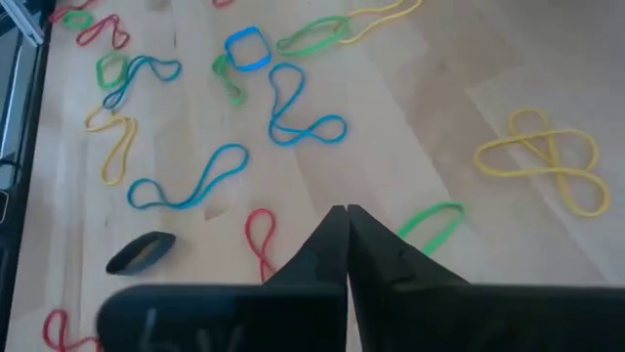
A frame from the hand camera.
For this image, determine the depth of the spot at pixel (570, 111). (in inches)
8.3 in
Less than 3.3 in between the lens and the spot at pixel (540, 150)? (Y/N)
N
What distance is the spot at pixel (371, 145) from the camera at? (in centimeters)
25.0 cm
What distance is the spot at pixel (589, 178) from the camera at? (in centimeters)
19.2 cm
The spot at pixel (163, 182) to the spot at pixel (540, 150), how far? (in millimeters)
314 mm
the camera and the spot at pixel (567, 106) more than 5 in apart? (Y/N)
Y
